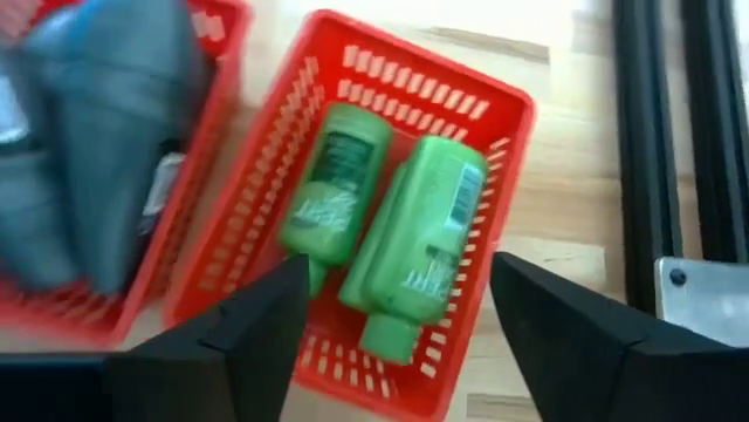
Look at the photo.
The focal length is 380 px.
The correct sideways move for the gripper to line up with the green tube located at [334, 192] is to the left.
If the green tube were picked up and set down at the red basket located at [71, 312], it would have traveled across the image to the left.
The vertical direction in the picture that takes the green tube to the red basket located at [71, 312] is down.
